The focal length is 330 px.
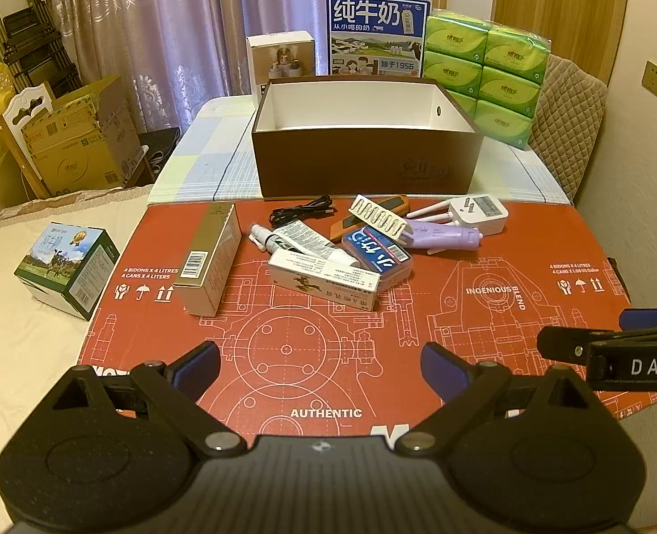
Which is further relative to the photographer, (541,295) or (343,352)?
(541,295)

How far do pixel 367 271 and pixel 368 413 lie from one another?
0.502ft

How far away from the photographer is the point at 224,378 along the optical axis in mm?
325

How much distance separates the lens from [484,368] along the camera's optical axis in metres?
0.093

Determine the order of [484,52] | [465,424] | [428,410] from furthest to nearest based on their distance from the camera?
[484,52], [428,410], [465,424]

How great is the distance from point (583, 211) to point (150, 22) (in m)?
2.069

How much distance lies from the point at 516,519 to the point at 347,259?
0.363 m

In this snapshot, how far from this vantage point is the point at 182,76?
141.0 cm

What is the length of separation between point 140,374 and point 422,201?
1.621ft

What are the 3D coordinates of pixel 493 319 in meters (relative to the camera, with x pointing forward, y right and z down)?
(0.366, 0.200, 0.064)

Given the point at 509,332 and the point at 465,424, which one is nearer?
the point at 465,424

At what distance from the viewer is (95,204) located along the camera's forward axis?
3.153ft

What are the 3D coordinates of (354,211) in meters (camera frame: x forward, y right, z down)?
(0.433, 0.034, -0.073)

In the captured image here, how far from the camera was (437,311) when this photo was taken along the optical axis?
37.8 centimetres

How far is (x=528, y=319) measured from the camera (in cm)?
36.3

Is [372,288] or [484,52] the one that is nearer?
[372,288]

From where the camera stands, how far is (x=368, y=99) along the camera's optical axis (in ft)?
2.025

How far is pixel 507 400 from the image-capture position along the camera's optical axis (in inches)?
3.21

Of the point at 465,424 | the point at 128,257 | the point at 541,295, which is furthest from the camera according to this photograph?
the point at 128,257

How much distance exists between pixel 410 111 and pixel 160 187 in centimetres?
52.2

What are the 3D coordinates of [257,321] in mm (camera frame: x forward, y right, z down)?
(372, -81, 62)

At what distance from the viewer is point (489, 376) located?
0.086 meters

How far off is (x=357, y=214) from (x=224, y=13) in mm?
1396
